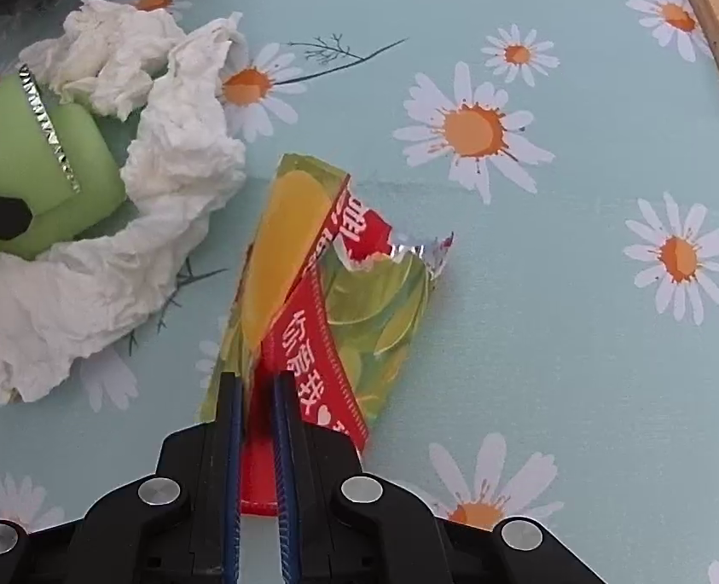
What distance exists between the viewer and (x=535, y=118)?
21.2 cm

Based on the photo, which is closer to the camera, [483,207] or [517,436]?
[517,436]

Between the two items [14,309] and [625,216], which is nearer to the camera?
[14,309]

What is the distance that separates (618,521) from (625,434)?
0.032 metres

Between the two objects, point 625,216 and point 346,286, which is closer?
point 346,286

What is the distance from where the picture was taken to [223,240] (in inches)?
8.07

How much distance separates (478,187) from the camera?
204 millimetres

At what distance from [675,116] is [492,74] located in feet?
0.309

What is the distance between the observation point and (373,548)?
74 millimetres

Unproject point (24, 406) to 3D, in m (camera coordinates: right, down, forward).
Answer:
(-0.140, 0.052, 0.188)

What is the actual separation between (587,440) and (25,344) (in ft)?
0.691

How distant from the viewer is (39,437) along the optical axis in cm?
18.4

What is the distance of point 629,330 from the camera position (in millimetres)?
183

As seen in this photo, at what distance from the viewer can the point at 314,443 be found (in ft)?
0.314

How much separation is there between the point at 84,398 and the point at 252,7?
0.695 feet

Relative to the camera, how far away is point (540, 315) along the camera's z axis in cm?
18.8

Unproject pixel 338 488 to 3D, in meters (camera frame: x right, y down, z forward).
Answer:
(-0.002, 0.032, 0.081)
